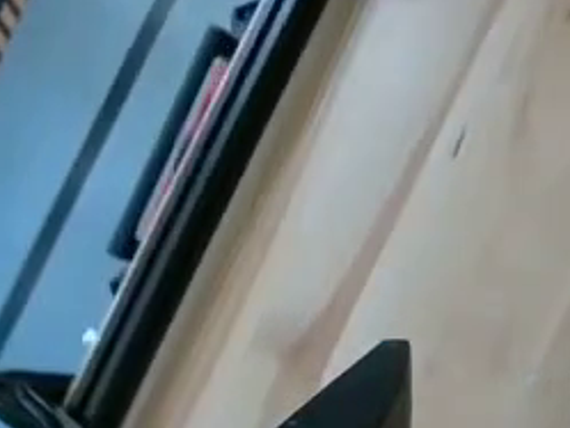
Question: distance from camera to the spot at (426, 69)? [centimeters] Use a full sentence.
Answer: Looking through the camera, the spot at (426, 69) is about 34 cm away.

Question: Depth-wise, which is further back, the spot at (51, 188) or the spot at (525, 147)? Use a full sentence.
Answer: Of the spot at (51, 188) and the spot at (525, 147), the one farther from the camera is the spot at (51, 188).

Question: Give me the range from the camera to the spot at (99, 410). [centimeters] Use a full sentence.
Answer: The spot at (99, 410) has a depth from the camera of 39 cm.

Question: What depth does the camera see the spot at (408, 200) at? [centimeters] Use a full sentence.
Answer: Relative to the camera, the spot at (408, 200) sits at a depth of 33 cm.

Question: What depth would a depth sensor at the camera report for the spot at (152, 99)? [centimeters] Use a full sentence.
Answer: In this image, the depth of the spot at (152, 99) is roughly 186 cm.

